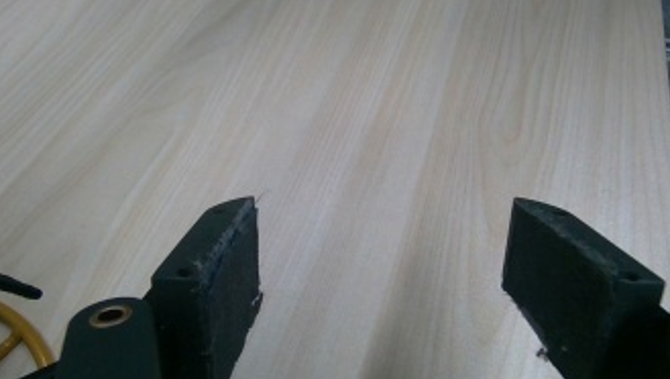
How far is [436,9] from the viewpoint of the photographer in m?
0.27

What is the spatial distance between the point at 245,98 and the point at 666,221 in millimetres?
199

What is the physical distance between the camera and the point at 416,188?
0.19m

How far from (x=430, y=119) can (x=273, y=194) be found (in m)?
0.08

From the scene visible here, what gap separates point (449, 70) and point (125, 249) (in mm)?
179

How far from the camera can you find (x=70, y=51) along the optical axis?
0.27 metres

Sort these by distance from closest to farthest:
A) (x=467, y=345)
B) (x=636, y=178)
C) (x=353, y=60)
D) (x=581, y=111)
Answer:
(x=467, y=345)
(x=636, y=178)
(x=581, y=111)
(x=353, y=60)

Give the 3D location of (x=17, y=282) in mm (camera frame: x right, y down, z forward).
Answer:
(-129, 38, 179)

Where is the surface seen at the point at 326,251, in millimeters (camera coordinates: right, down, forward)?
(-3, 25, 178)

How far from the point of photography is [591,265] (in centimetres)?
7.3

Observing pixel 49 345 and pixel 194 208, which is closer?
pixel 49 345

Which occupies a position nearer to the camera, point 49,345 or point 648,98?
point 49,345

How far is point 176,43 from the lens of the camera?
264 mm

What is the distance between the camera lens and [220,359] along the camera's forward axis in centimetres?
7.7

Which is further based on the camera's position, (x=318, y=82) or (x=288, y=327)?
(x=318, y=82)

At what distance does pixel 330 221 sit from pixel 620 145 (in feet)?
0.44

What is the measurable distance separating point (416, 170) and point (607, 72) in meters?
0.12

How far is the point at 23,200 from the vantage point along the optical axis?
0.673 feet

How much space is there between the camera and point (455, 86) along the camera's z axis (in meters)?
0.23

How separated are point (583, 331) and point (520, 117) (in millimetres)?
156

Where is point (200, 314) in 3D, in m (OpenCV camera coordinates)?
(-0.021, 0.020, 0.070)

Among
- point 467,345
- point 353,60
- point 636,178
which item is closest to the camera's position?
point 467,345

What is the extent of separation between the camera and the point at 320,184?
198mm
